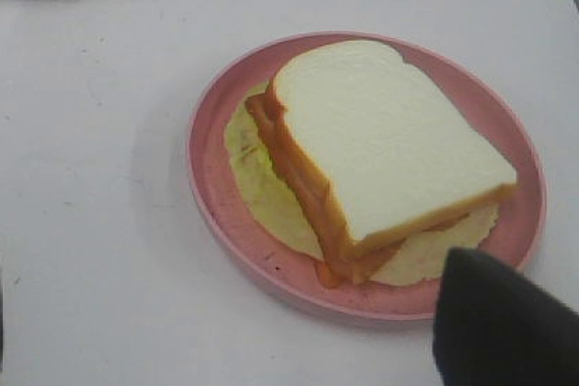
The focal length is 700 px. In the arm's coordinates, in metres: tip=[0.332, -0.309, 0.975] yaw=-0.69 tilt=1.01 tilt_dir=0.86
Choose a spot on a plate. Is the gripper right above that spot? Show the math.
Plate: at (220, 195)
Spot straight below the gripper: below the image
Gap right in the image ~ 0.015 m
Gap up in the image ~ 0.161 m
Image right, in the arm's axes = (cos(yaw), sin(yaw)) = (cos(-0.69), sin(-0.69)) = (0.771, -0.637)
Image up, in the arm's axes = (-sin(yaw), cos(yaw)) = (0.637, 0.771)
Move = gap right * image right + gap up * image up = 0.015 * (0.771, -0.637) + 0.161 * (0.637, 0.771) = (0.114, 0.115) m
Goal = tip + move = (0.332, -0.309) + (0.114, 0.115) = (0.446, -0.194) m
Length of the move = sqrt(0.114**2 + 0.115**2) = 0.162 m
Lined up (within 0.02 m)? 0.162 >= 0.02, so no
